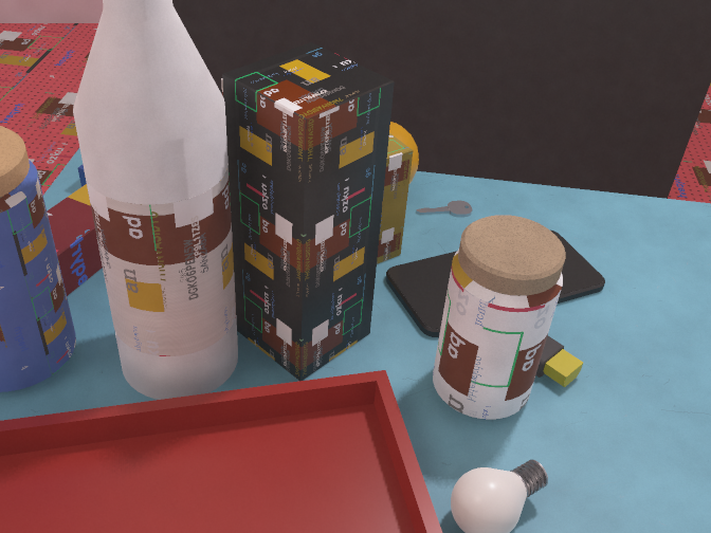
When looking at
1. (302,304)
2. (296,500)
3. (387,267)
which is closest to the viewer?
(296,500)

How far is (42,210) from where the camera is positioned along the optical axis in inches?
17.53

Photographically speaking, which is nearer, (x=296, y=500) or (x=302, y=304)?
(x=296, y=500)

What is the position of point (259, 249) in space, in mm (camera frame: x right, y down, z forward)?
(-58, -11, 472)

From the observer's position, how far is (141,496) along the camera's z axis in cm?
43.3

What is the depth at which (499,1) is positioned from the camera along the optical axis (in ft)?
2.91

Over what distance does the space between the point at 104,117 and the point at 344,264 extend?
0.17 metres

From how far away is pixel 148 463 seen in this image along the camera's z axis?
0.45m

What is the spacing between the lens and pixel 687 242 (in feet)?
2.15

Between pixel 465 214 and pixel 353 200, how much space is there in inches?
9.05

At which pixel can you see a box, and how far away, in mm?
(306, 201), 420 mm

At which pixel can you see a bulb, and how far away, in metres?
[494, 497], 0.407 metres

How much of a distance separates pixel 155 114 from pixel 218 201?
66 mm

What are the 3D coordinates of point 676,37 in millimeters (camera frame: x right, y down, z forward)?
(365, -261, 890)

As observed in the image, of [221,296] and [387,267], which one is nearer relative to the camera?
[221,296]

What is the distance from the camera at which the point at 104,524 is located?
1.374 feet

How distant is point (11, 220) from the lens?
1.371ft

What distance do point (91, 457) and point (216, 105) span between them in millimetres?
216

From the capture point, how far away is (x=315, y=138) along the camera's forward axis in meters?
0.40
